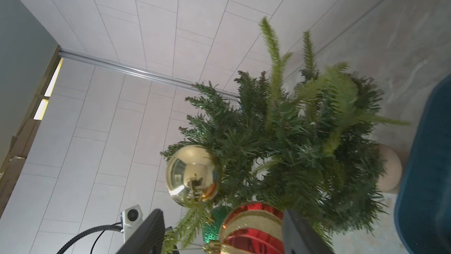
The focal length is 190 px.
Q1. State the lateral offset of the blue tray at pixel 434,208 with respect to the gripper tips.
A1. Lining my fingers up with the blue tray at pixel 434,208 takes a sideways move of 0.303 m to the right.

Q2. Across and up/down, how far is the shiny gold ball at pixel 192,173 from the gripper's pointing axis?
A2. The alignment correction needed for the shiny gold ball at pixel 192,173 in the gripper's own frame is 0.030 m to the left and 0.043 m down.

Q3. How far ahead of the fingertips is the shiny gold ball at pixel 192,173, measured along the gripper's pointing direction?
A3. Measured along the approach axis, the fingertips are short of the shiny gold ball at pixel 192,173 by 0.071 m.

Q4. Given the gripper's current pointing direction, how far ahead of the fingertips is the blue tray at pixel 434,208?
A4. Moving straight along its axis, the tool tip reaches the level of the blue tray at pixel 434,208 after 0.121 m.

